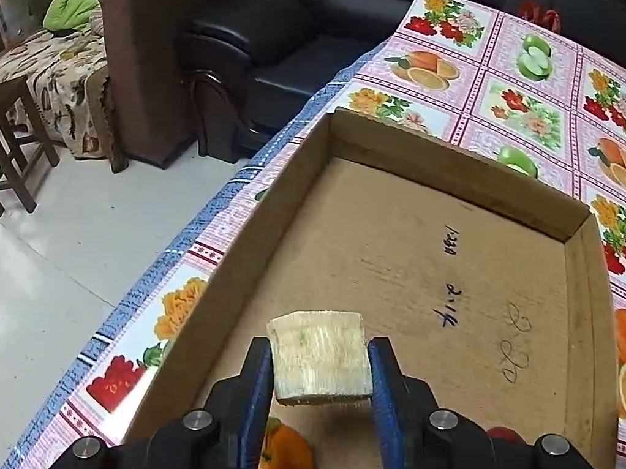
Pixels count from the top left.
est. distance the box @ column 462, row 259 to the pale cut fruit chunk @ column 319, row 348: 14.7 centimeters
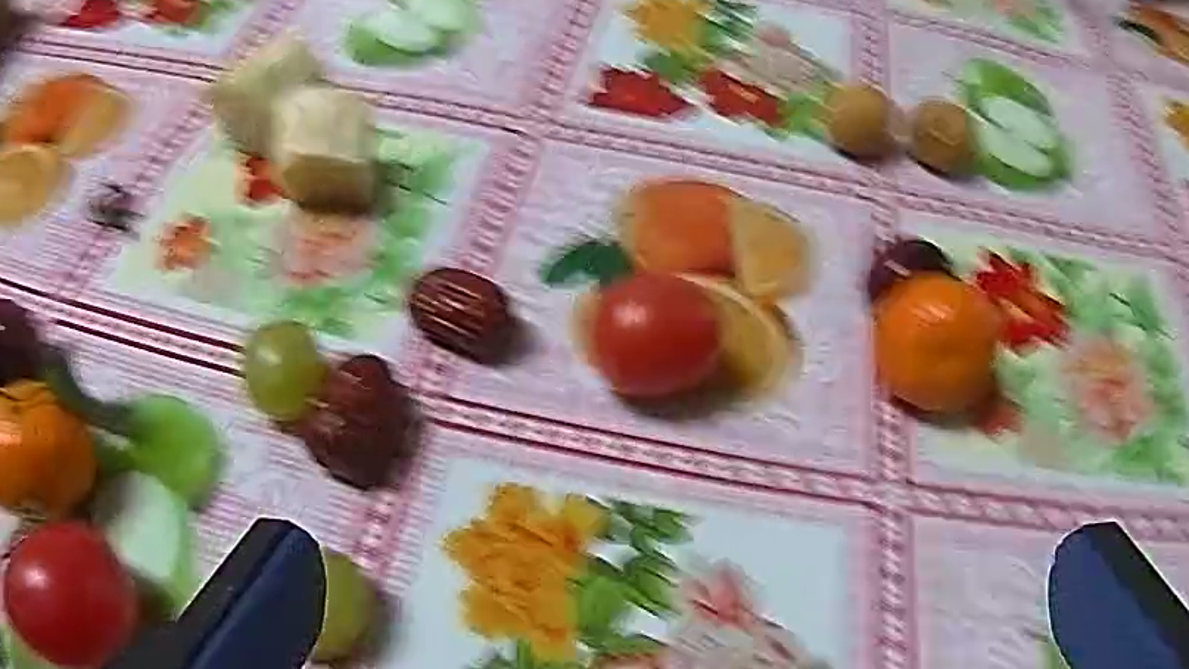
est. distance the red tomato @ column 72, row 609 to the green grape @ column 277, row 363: 8.1 centimeters
